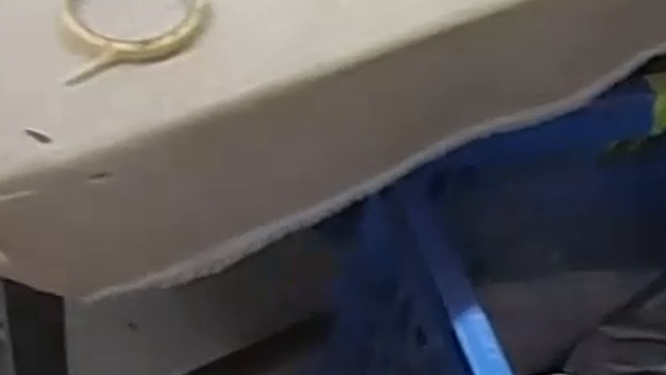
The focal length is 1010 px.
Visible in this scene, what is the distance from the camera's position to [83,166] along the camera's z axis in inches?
21.78

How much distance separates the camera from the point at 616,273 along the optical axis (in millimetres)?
1006

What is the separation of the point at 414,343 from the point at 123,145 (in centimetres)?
43.4

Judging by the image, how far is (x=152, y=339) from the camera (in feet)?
4.105

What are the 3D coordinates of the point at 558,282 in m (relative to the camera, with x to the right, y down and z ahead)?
(0.208, 0.087, 0.992)

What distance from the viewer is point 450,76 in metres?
0.891

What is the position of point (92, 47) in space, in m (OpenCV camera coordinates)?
(-0.147, -0.085, 0.602)

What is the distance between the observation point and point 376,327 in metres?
0.984

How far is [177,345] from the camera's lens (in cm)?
126.2

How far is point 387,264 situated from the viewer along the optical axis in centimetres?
92.7

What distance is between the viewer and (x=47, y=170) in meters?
0.543

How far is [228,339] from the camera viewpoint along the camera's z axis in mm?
1284

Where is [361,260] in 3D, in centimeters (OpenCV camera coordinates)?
(2.6, 6.8, 97.3)
